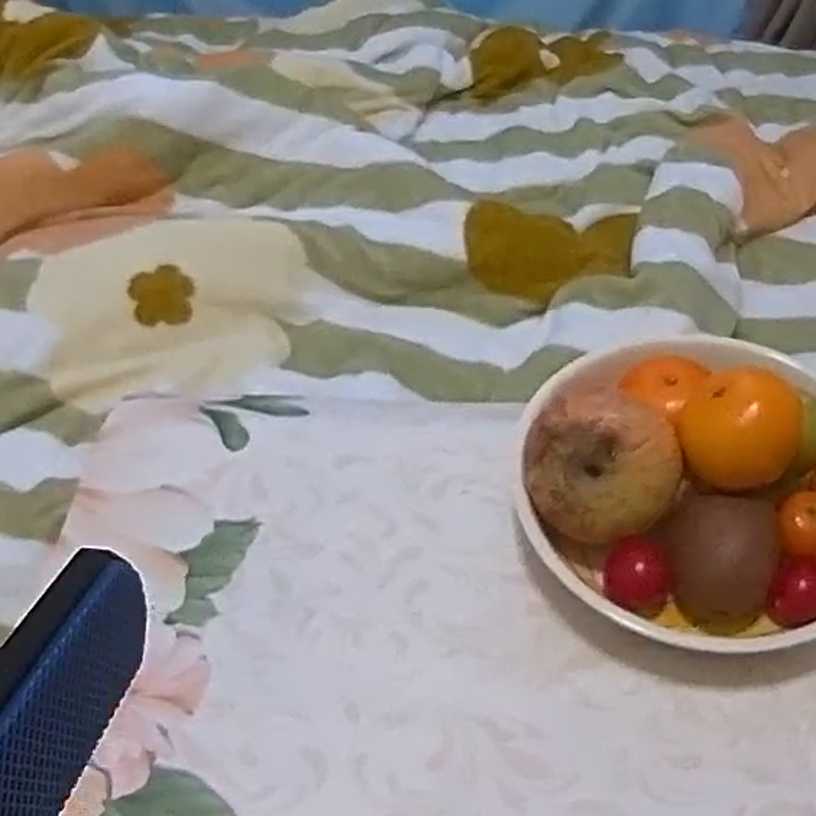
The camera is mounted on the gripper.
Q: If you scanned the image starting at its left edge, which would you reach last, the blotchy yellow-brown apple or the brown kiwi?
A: the brown kiwi
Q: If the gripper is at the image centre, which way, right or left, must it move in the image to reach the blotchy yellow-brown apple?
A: right
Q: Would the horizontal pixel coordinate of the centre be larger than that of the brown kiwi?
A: no
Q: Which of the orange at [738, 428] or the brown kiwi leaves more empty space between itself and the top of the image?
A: the brown kiwi
